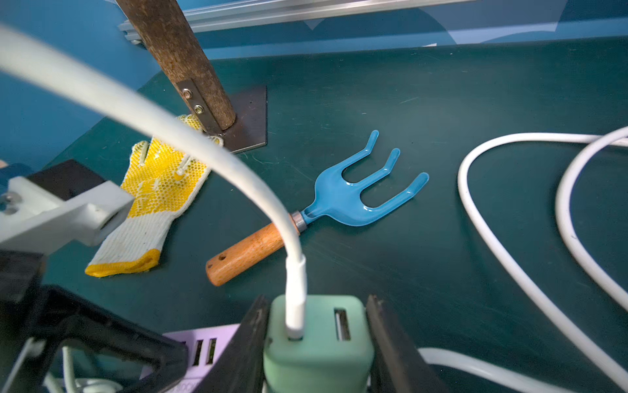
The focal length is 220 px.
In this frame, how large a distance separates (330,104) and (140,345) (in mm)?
302

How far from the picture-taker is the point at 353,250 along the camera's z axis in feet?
0.626

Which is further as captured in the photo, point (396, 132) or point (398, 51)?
point (398, 51)

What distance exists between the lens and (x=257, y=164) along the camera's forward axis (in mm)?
279

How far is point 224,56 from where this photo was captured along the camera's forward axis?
518 mm

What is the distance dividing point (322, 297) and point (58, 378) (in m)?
0.252

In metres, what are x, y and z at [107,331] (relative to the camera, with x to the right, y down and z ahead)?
(-0.102, 0.068, 0.109)

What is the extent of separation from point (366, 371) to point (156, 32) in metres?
0.321

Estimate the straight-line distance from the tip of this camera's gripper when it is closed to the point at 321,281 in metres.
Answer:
0.089

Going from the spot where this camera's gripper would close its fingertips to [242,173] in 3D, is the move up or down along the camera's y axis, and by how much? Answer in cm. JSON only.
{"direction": "up", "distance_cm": 5.3}

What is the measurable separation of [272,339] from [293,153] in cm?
22.1

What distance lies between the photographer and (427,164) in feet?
0.740

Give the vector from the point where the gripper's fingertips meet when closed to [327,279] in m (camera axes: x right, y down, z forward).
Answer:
(0.010, 0.023, 0.085)

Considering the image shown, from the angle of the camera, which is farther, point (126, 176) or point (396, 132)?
point (126, 176)

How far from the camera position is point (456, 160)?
0.222 metres

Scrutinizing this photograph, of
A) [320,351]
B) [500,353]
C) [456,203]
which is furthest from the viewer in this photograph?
[456,203]

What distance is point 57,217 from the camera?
0.385ft

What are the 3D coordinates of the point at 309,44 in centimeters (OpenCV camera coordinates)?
(-1.0, -25.0, 42.7)

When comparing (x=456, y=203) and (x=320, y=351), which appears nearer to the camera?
(x=320, y=351)

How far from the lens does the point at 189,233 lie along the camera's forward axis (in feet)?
0.781

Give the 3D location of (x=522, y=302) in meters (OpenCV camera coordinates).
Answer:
(0.138, 0.074, 0.146)

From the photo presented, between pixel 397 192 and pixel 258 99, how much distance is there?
0.270m

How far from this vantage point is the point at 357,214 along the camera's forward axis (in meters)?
0.200

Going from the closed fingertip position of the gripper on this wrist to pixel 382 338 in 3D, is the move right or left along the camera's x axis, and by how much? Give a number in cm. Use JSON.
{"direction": "right", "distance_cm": 2.1}

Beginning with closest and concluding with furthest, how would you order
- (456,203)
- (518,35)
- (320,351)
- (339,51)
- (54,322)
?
1. (320,351)
2. (54,322)
3. (456,203)
4. (518,35)
5. (339,51)

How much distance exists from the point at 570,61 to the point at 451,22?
151mm

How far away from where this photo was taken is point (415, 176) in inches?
8.70
